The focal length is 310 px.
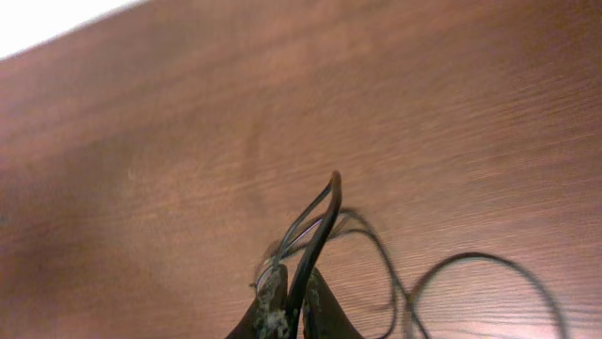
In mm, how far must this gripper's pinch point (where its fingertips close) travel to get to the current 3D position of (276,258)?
203

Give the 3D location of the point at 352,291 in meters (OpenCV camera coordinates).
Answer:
(0.048, 0.110, 0.272)

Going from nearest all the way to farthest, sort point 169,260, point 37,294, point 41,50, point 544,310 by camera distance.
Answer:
point 544,310 < point 169,260 < point 37,294 < point 41,50

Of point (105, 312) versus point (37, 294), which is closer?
point (105, 312)

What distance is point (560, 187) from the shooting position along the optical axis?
24.5 centimetres

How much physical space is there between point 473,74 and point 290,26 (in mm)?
180

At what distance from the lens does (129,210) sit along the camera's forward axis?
1.085 ft

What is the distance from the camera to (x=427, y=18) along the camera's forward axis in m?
0.282

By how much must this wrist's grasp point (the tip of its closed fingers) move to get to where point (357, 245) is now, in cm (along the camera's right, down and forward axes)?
(5.4, 3.4, 18.0)

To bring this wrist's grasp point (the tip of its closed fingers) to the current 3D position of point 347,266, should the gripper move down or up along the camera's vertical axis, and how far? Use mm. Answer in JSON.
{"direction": "down", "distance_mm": 53}

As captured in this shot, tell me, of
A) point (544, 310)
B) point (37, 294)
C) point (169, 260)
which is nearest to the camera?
point (544, 310)

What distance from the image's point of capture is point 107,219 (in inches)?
13.20

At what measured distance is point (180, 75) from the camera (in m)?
0.334

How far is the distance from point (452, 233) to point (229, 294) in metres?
0.214

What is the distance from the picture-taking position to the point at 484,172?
25.9 centimetres

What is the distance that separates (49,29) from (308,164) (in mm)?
364

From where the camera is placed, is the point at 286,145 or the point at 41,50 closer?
the point at 286,145

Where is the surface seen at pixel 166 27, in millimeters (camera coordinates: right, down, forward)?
(-149, -160, 345)

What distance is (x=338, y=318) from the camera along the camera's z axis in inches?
2.45

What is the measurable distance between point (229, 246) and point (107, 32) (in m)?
0.295

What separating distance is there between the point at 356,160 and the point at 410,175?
0.049 meters

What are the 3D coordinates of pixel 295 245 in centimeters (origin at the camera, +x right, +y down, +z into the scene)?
(-0.2, 7.2, 28.8)

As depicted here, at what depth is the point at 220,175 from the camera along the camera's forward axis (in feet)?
1.021

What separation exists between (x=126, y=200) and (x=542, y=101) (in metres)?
0.412

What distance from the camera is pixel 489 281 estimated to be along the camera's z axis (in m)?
0.250

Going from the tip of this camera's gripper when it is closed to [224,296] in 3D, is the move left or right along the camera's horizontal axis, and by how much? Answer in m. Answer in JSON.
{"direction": "left", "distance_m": 0.072}
